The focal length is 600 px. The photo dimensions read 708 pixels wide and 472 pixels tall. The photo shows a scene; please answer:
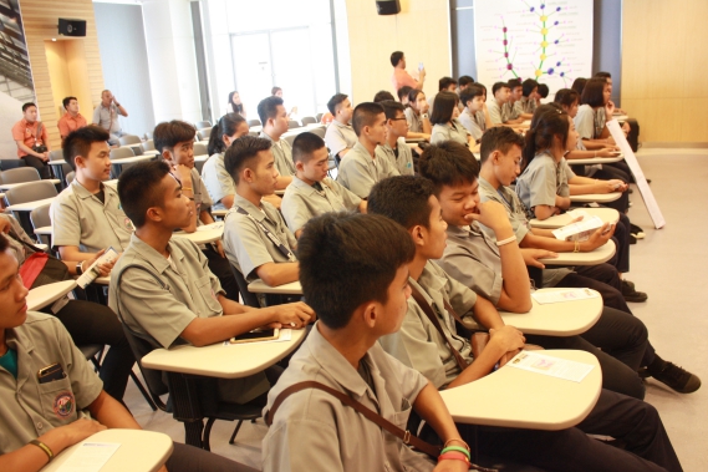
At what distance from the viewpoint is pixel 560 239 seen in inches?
114

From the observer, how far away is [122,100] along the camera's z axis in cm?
1300

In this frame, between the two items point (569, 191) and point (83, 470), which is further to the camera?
point (569, 191)

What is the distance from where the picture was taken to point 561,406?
1.48 m

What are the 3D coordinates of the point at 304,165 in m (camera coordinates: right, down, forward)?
(-0.28, -0.40, 3.39)

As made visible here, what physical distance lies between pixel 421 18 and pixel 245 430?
9.79 metres

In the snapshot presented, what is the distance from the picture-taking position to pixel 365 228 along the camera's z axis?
128cm

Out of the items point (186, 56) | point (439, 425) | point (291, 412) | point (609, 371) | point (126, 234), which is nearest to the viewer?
point (291, 412)

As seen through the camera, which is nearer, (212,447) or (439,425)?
(439,425)

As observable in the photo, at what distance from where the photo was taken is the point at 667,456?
1.85 m

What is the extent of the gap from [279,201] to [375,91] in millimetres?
7805

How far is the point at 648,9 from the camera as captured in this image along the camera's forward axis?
9.55m

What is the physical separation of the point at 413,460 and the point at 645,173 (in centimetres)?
755

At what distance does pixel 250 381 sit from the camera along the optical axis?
205 cm

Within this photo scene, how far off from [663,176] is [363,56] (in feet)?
19.8

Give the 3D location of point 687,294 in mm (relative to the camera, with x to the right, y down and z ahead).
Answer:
(2179, 382, 3913)

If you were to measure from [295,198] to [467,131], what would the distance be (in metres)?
3.84

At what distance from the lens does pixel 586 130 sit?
19.6 feet

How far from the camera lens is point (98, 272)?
2.66 meters

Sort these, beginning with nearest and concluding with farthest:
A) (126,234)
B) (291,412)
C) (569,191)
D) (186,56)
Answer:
1. (291,412)
2. (126,234)
3. (569,191)
4. (186,56)

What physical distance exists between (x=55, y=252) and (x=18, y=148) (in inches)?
229

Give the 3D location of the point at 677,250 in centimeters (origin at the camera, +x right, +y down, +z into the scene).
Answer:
(258, 12, 478)

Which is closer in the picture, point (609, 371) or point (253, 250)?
point (609, 371)
